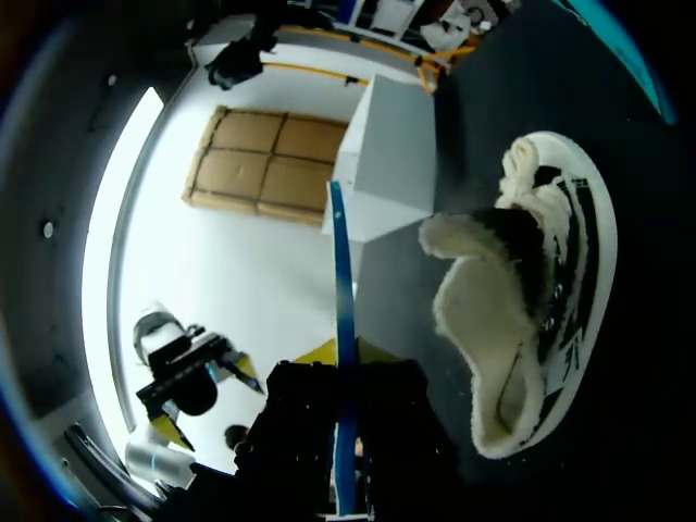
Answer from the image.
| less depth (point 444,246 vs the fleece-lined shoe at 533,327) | the fleece-lined shoe at 533,327 |
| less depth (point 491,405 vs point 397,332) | point 491,405 |
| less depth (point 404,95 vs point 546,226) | point 546,226 |
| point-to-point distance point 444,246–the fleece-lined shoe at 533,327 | 6 cm |
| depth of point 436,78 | 147 cm |
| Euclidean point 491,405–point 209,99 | 247 cm |
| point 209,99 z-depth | 144 cm |
